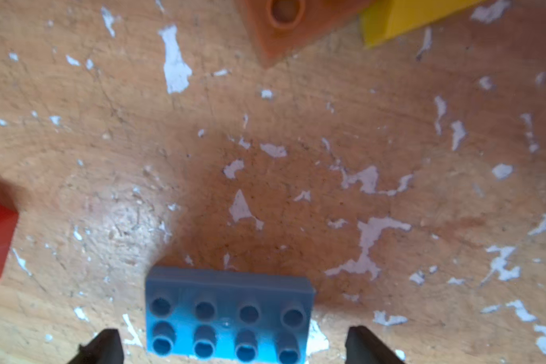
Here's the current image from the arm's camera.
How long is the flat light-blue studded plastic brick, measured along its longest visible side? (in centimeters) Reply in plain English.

Somewhere around 6.1 cm.

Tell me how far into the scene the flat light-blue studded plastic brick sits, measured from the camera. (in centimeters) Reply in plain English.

Looks like 9.8 cm.

